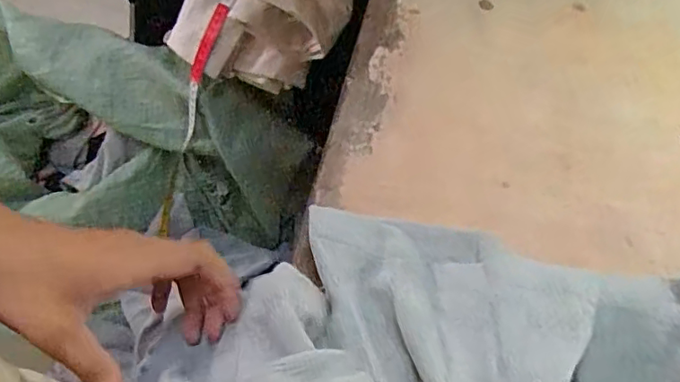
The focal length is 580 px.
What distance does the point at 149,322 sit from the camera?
1.128 feet

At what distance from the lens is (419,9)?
0.475 metres

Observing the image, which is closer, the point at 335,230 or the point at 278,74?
the point at 335,230

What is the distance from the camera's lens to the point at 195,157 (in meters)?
0.756

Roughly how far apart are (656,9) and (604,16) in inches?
1.76

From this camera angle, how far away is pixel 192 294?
346mm

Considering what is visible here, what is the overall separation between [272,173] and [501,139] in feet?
1.371

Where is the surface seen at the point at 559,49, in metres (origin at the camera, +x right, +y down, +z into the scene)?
(0.159, -0.106, 0.473)

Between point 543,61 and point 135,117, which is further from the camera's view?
point 135,117

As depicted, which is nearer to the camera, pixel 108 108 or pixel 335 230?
pixel 335 230

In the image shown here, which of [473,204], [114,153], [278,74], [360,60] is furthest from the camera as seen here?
[114,153]

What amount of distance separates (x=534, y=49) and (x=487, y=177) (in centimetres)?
12.5

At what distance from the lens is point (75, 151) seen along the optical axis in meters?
0.859

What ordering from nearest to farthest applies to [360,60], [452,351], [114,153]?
1. [452,351]
2. [360,60]
3. [114,153]

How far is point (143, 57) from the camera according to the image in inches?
28.35

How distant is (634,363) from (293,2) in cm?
44.8

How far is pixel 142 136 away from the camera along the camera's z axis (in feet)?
2.454

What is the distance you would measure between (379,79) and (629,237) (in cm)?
19.1

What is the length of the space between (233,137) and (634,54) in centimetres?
44.0

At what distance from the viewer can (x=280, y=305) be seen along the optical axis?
288 millimetres

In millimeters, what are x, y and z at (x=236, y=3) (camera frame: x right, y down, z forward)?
(-123, -215, 654)

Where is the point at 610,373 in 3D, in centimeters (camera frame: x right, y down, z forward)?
(13.8, 9.6, 33.3)

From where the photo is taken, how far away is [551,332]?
0.994 feet
